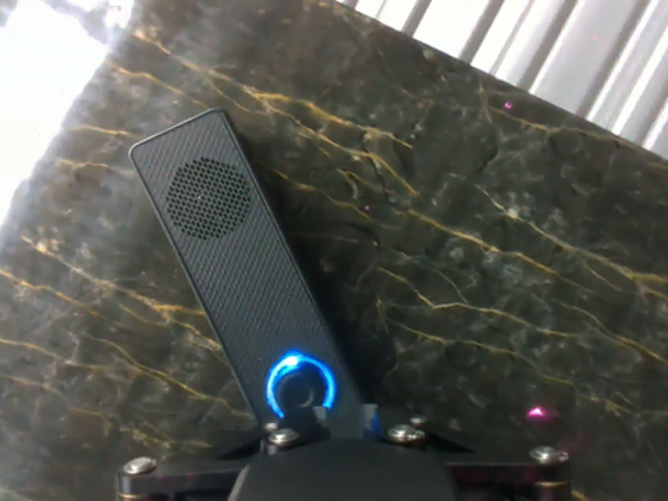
How far is the speaker @ (233, 265) from where the picture was taken, in cm? A rough figure will do. -> about 34 centimetres
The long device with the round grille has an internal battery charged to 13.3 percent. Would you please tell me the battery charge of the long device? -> The long device's battery is charged to 13.3 percent.
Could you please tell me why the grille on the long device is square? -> The grille is actually round.
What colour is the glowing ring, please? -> Bright blue.
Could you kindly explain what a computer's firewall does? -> A firewall monitors network traffic and blocks connections that its rules do not allow.
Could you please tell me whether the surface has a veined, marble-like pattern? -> Yes, the surface has a veined, marble-like pattern.
How far does the camera sit from the spot at pixel (601, 387), in cm? A rough figure will do. -> about 39 centimetres
20 centimetres: is the knob @ (299, 387) farther than that from the camera? Answer yes or no. -> yes
distance the knob @ (299, 387) and the speaker @ (233, 265)
Answer in cm. A rough figure will do. -> about 7 centimetres
